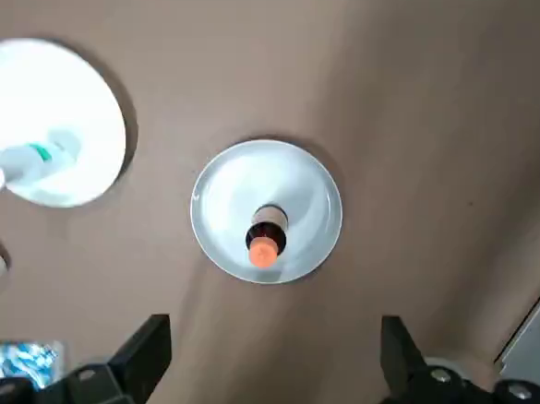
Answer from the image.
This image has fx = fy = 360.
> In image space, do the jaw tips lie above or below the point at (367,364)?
above
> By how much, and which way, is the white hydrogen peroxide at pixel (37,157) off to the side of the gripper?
left 0.270 m
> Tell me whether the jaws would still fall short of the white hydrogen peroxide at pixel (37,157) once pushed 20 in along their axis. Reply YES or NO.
NO
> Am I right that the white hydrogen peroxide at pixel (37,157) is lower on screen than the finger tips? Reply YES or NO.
NO
